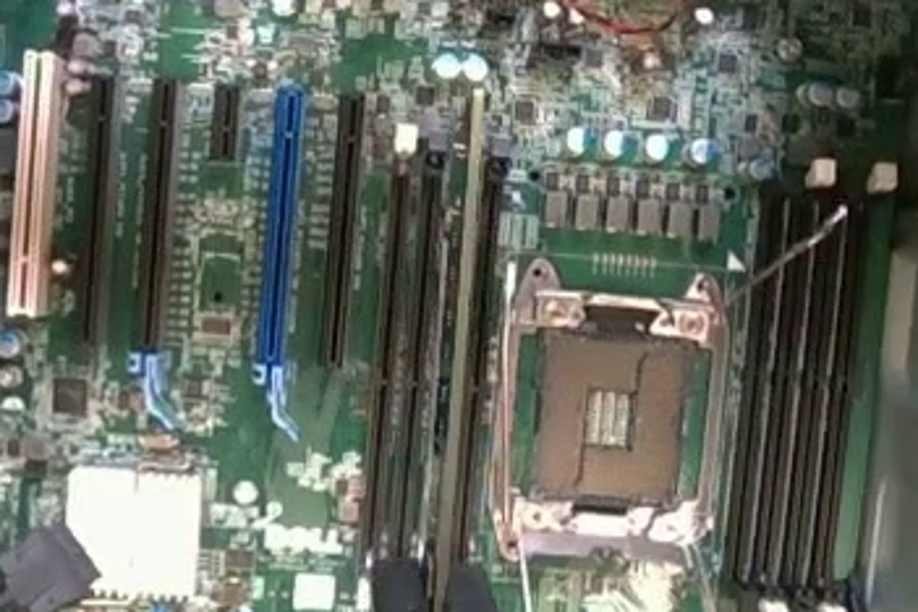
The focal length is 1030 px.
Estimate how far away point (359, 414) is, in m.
0.35
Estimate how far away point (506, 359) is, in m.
0.34
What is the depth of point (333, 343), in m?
0.34
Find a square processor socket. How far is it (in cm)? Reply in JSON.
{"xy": [615, 391], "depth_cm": 34.7}
